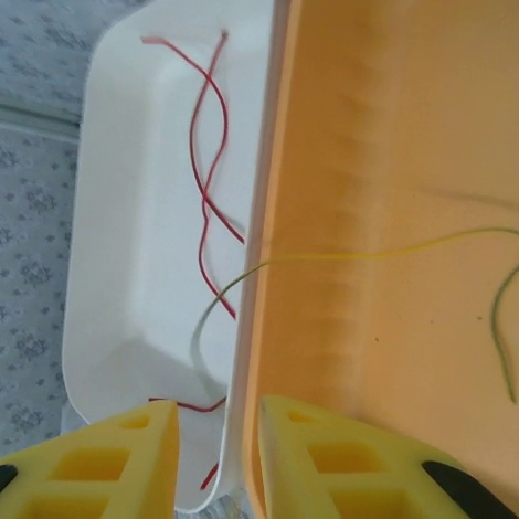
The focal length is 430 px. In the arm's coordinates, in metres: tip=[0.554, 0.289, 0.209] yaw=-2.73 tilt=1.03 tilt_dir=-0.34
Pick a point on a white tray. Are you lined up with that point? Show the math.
White tray: pixel (139, 295)
Going straight down, the gripper lands at: (506, 365)
Error right in the picture ≈ -0.341 m
Error up in the picture ≈ 0.062 m
Picture right, in the arm's axes = (cos(yaw), sin(yaw)) = (cos(-2.73), sin(-2.73)) = (-0.916, -0.400)
Picture up, in the arm's axes = (-sin(yaw), cos(yaw)) = (0.400, -0.916)
Move = error right · picture right + error up · picture up = -0.341 · (-0.916, -0.400) + 0.062 · (0.400, -0.916) = (0.337, 0.080) m
Goal = tip + move = (0.554, 0.289) + (0.337, 0.080) = (0.891, 0.369) m
Length of the move = √(0.337² + 0.080²) = 0.346 m
Lined up (within 0.02 m)? 0.346 ≥ 0.02, so no
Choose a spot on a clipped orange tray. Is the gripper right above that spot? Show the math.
Clipped orange tray: pixel (416, 104)
Going straight down, the gripper lands at: (506, 365)
Error right in the picture ≈ -0.023 m
Error up in the picture ≈ 0.142 m
Picture right, in the arm's axes = (cos(yaw), sin(yaw)) = (cos(-2.73), sin(-2.73)) = (-0.916, -0.400)
Picture up, in the arm's axes = (-sin(yaw), cos(yaw)) = (0.400, -0.916)
Move = error right · picture right + error up · picture up = -0.023 · (-0.916, -0.400) + 0.142 · (0.400, -0.916) = (0.078, -0.121) m
Goal = tip + move = (0.554, 0.289) + (0.078, -0.121) = (0.632, 0.168) m
Length of the move = √(0.078² + (-0.121)²) = 0.144 m
Lined up (within 0.02 m)? 0.144 ≥ 0.02, so no
